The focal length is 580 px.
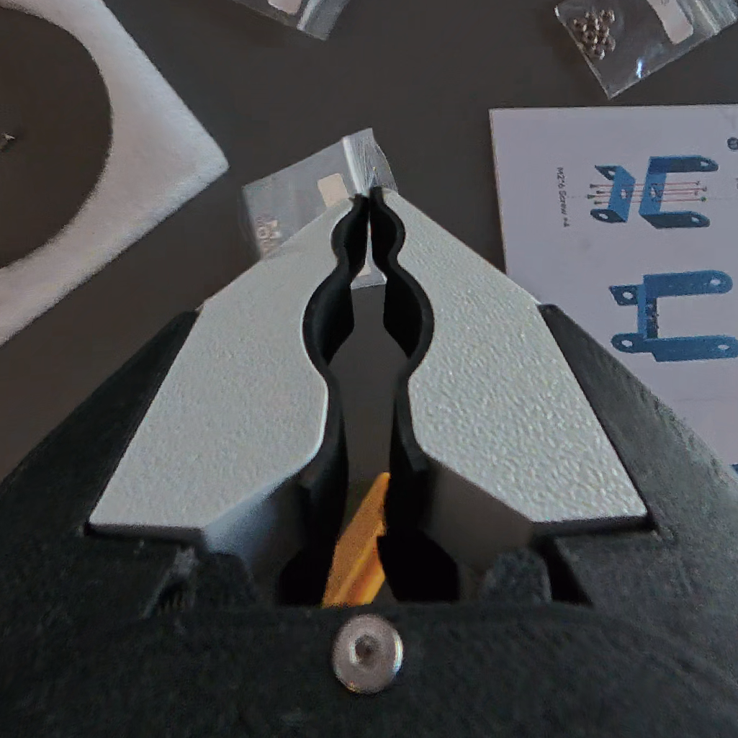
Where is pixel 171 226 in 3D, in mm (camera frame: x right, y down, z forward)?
(-64, -48, 184)

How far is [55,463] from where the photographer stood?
0.248 ft

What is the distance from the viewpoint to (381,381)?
196mm

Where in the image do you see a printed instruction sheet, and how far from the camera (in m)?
(733, 381), 0.203 m

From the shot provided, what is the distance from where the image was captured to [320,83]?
7.31 inches

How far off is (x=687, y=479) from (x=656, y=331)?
146 mm

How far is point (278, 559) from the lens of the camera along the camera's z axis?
8.0cm

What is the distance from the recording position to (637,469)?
0.07m

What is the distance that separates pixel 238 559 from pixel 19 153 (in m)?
0.17

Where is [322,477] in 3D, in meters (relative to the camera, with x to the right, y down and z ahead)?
(-0.006, 0.012, 0.076)

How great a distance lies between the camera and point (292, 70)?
0.18 m

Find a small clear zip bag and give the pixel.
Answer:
(314,205)

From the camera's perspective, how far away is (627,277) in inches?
7.90

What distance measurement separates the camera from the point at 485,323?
0.305ft
